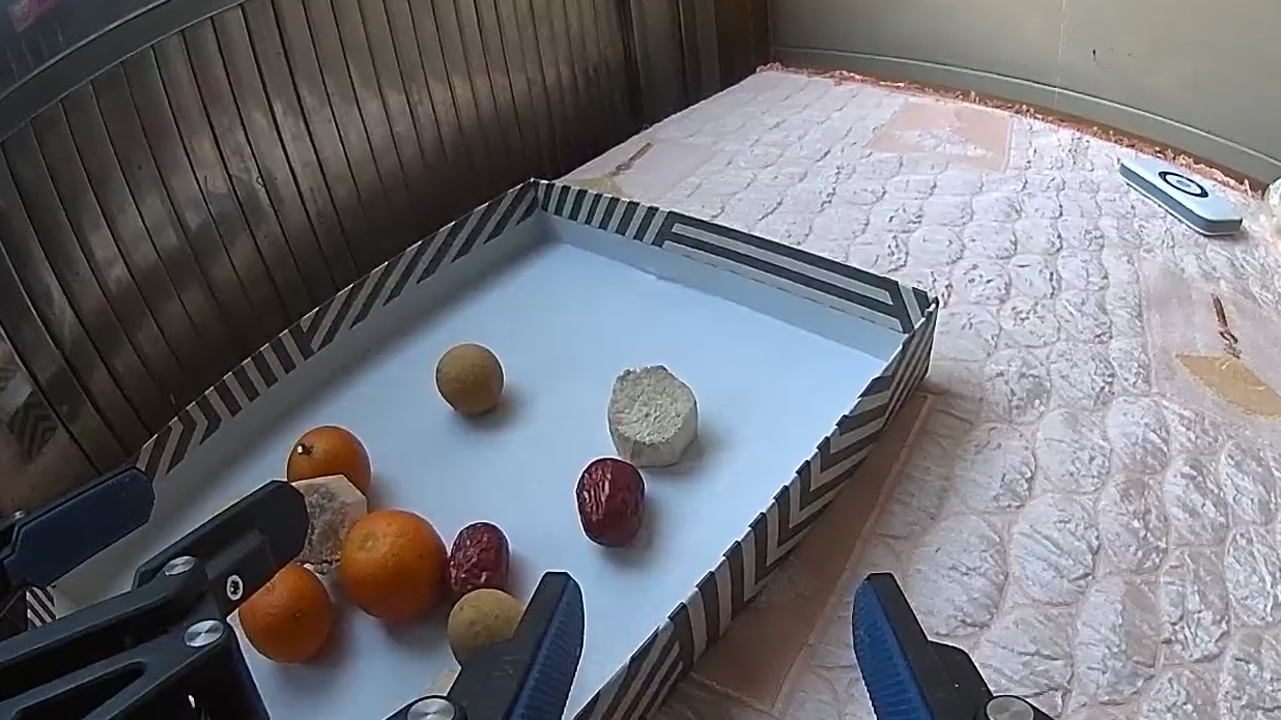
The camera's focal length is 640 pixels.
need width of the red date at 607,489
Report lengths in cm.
2.0 centimetres.
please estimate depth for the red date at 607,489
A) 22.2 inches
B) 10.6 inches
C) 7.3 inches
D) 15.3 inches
C
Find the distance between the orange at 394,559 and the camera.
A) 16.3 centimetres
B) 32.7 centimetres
A
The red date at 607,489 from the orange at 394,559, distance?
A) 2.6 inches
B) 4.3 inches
A
